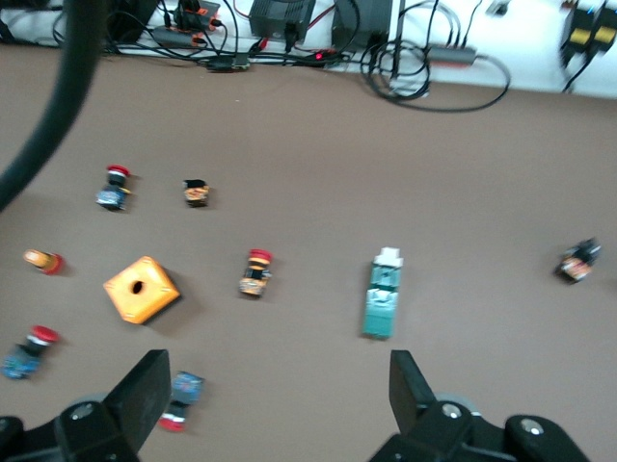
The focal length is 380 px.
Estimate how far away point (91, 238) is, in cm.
67.1
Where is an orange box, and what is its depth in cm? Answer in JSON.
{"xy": [140, 291], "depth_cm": 57.6}
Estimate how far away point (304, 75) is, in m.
0.784
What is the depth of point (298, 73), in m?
0.787
